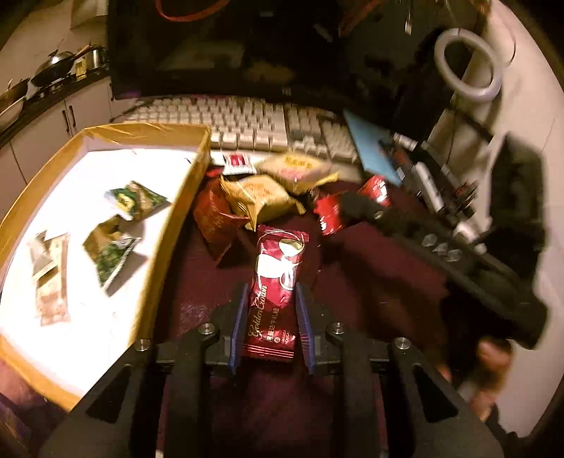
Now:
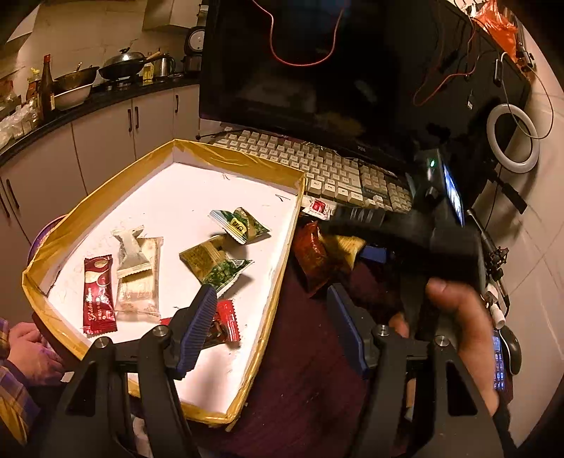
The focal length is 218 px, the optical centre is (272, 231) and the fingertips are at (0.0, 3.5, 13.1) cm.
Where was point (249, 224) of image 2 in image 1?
[143, 196]
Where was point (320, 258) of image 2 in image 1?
[219, 218]
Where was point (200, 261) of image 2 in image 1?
[95, 249]
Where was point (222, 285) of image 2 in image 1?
[111, 270]
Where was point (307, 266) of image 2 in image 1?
[205, 231]
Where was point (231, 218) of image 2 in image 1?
[118, 195]
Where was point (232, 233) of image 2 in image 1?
[120, 211]
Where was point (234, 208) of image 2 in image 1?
[127, 183]
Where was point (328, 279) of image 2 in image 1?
[231, 241]
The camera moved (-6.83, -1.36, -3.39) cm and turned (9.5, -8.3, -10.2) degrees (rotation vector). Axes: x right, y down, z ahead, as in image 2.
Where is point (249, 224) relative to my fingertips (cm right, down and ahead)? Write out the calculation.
Same point in image 1: (143, 196)
Lens distortion: too large to triangulate
Depth ≈ 24.0 cm
Right of the camera = (x - centre x) × depth / focal length = (249 - 272) × 24.0 / 218 = -2.5 cm
Down from the camera = (y - centre y) × depth / focal length = (224 - 231) × 24.0 / 218 = -0.8 cm
From the fingertips = (right, down, depth) - fingertips = (-2.5, -0.8, 24.0) - (0.0, 3.5, 13.1) = (-2.5, -4.3, 10.9) cm
Would the fingertips close on that exact spot? no
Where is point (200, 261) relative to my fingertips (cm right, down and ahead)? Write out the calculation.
Same point in image 1: (95, 249)
Lens distortion: too large to triangulate
Depth ≈ 19.4 cm
Right of the camera ≈ -6.7 cm
Down from the camera ≈ 2.9 cm
From the fingertips = (right, down, depth) - fingertips = (-6.7, 2.9, 19.4) - (0.0, 3.5, 13.1) = (-6.7, -0.6, 6.3) cm
Would the fingertips close on that exact spot? no
